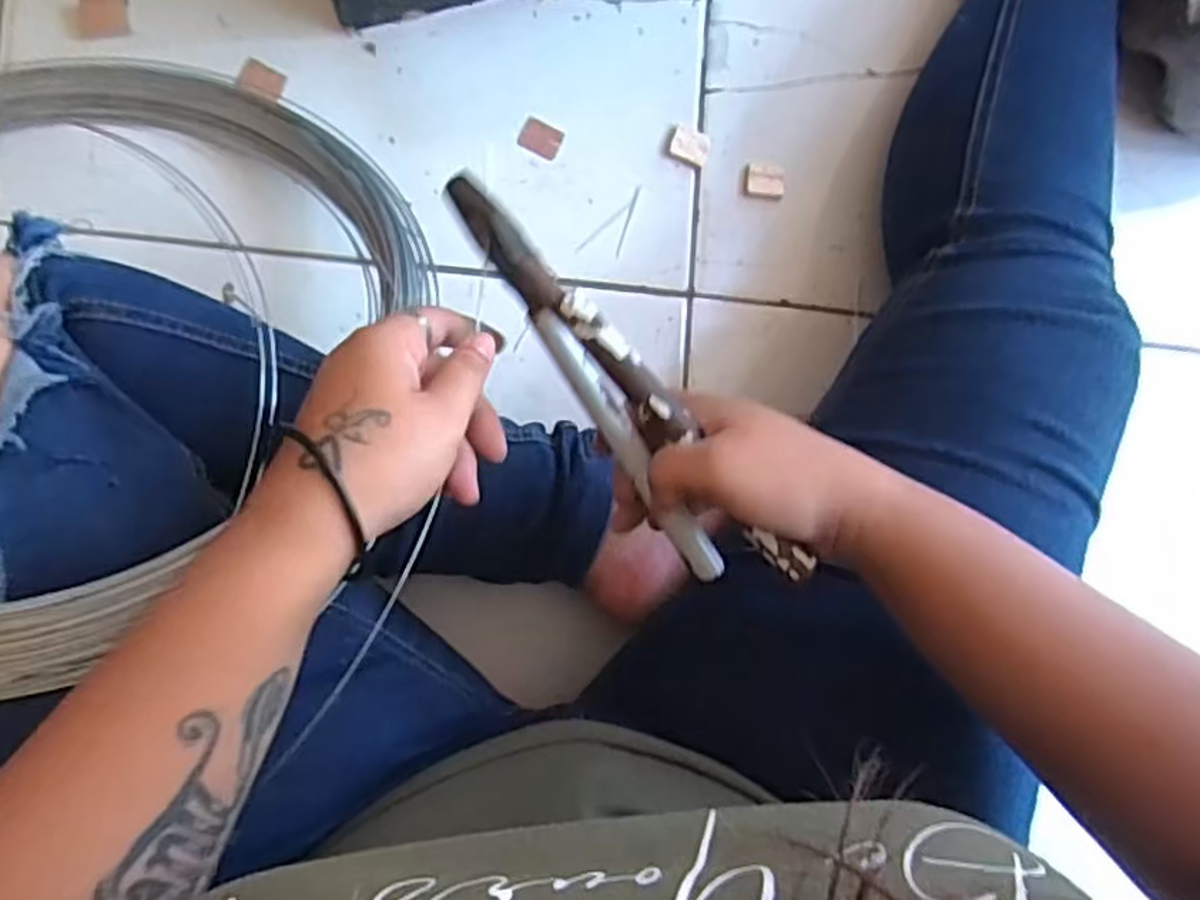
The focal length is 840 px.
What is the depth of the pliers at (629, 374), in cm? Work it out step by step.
Edge pixels: (447, 181), (797, 582)
True span parallel to the image plane ~ 23.3 cm
Span in the image = sqrt((797 - 447)**2 + (582 - 181)**2) = 532 px
Depth = focal length * true span / span in the image = 840 * 23.3 / 532 = 36.8 cm
